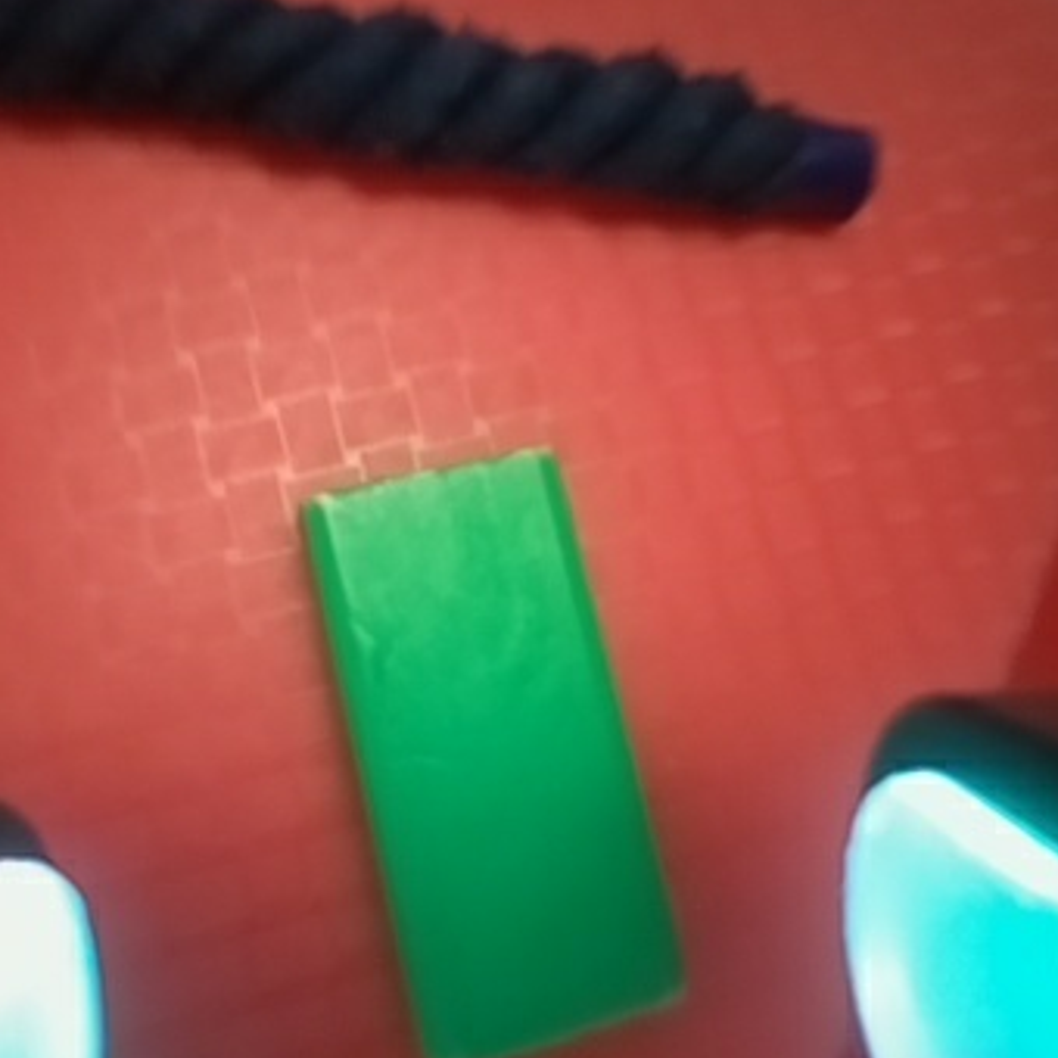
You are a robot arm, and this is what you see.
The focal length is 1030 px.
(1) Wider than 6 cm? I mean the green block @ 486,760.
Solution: No
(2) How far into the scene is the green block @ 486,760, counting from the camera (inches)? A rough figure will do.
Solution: 4 in
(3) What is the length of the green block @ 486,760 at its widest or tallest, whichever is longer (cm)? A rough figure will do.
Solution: 6 cm
